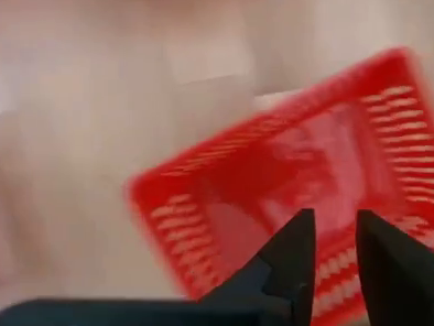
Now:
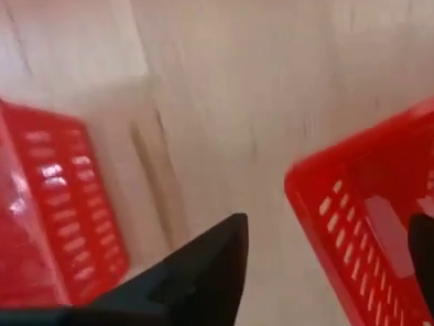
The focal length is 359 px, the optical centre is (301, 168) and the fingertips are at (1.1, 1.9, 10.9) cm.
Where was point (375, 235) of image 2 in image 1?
[211, 232]
